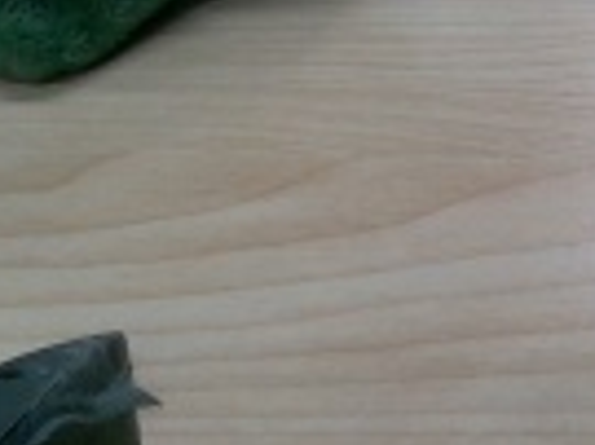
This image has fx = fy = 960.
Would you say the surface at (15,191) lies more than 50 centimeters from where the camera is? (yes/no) no
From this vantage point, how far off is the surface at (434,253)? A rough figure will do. approximately 18 centimeters
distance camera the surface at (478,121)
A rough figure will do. approximately 21 centimeters
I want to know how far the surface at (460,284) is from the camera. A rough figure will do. approximately 17 centimeters
